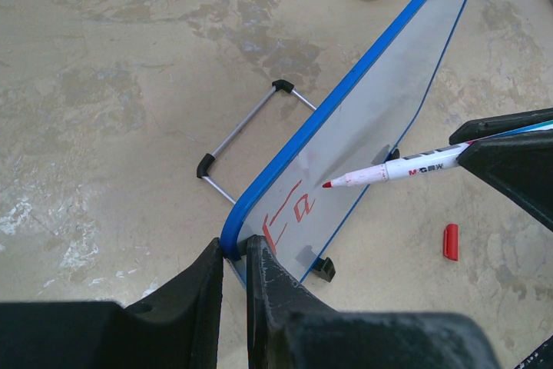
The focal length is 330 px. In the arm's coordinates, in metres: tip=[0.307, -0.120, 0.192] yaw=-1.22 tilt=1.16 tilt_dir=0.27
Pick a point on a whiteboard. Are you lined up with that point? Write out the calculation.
Whiteboard: at (288, 211)
Spot straight below the gripper: (210, 269)
Gap right in the picture ≈ 0.025 m
Gap up in the picture ≈ 0.018 m
Picture right, in the arm's axes = (cos(yaw), sin(yaw)) = (cos(-1.22), sin(-1.22)) = (0.344, -0.939)
Picture up, in the arm's axes = (-sin(yaw), cos(yaw)) = (0.939, 0.344)
Move = gap right × picture right + gap up × picture up = 0.025 × (0.344, -0.939) + 0.018 × (0.939, 0.344) = (0.026, -0.017) m
Goal = tip + move = (0.307, -0.120) + (0.026, -0.017) = (0.333, -0.137) m
Distance to move = √(0.026² + (-0.017)²) = 0.031 m
Lined up (within 0.02 m)? 0.031 ≥ 0.02, so no
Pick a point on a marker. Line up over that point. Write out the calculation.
Marker: at (433, 161)
Spot straight below the gripper: (210, 269)
Gap right in the picture ≈ 0.083 m
Gap up in the picture ≈ 0.036 m
Picture right, in the arm's axes = (cos(yaw), sin(yaw)) = (cos(-1.22), sin(-1.22)) = (0.344, -0.939)
Picture up, in the arm's axes = (-sin(yaw), cos(yaw)) = (0.939, 0.344)
Move = gap right × picture right + gap up × picture up = 0.083 × (0.344, -0.939) + 0.036 × (0.939, 0.344) = (0.062, -0.066) m
Goal = tip + move = (0.307, -0.120) + (0.062, -0.066) = (0.369, -0.186) m
Distance to move = √(0.062² + (-0.066)²) = 0.091 m
Already lined up (within 0.02 m)? 0.091 ≥ 0.02, so no
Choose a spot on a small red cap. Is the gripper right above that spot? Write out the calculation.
Small red cap: at (451, 234)
Spot straight below the gripper: (210, 269)
Gap right in the picture ≈ 0.275 m
Gap up in the picture ≈ 0.045 m
Picture right, in the arm's axes = (cos(yaw), sin(yaw)) = (cos(-1.22), sin(-1.22)) = (0.344, -0.939)
Picture up, in the arm's axes = (-sin(yaw), cos(yaw)) = (0.939, 0.344)
Move = gap right × picture right + gap up × picture up = 0.275 × (0.344, -0.939) + 0.045 × (0.939, 0.344) = (0.137, -0.243) m
Goal = tip + move = (0.307, -0.120) + (0.137, -0.243) = (0.444, -0.363) m
Distance to move = √(0.137² + (-0.243)²) = 0.279 m
Lined up (within 0.02 m)? 0.279 ≥ 0.02, so no
